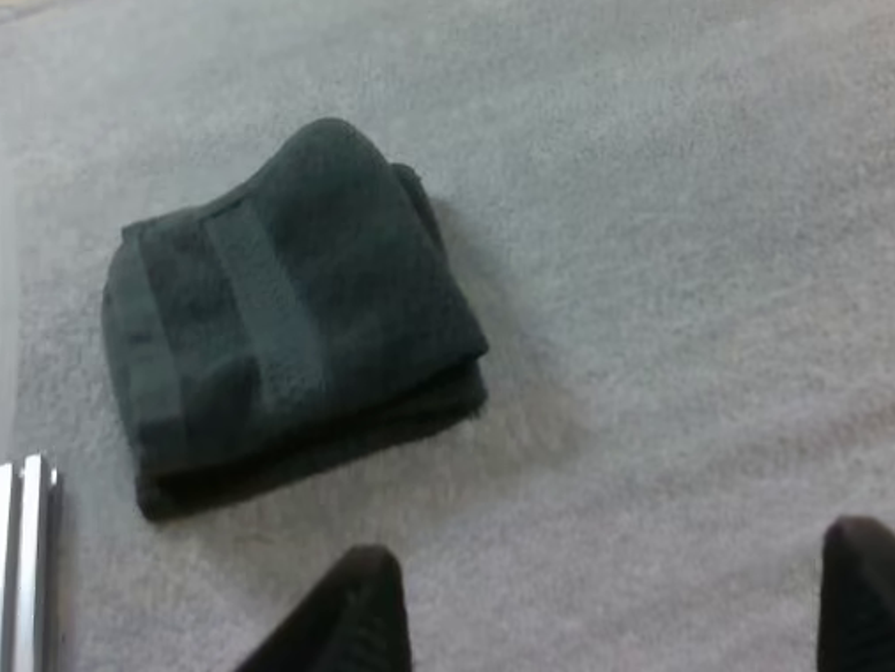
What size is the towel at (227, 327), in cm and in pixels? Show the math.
Real size ≈ 13.7 cm
Edge pixels: (109, 368), (442, 254)
Apparent size = √((442 − 109)² + (368 − 254)²) = 352 px
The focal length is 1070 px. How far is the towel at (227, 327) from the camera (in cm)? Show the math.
Depth = focal length × real size / apparent size = 1070 × 13.7 / 352 = 41.6 cm
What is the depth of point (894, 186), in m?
0.464
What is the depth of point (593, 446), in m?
0.403
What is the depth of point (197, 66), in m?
0.583
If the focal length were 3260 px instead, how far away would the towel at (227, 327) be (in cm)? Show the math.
Depth = focal length × real size / apparent size = 3260 × 13.7 / 352 = 126.9 cm
